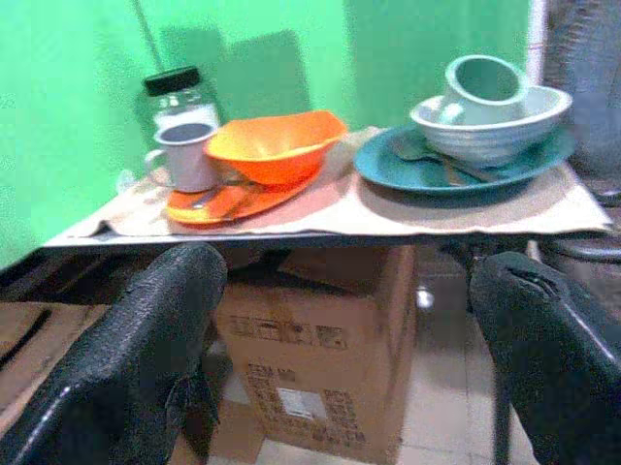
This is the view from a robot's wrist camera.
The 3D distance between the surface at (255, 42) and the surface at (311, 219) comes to 35.9 centimetres.
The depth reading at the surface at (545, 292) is 7.3 centimetres.
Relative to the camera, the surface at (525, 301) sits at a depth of 7.6 centimetres.
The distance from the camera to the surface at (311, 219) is 42.4 centimetres.
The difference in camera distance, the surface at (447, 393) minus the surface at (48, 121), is 37.1 centimetres.
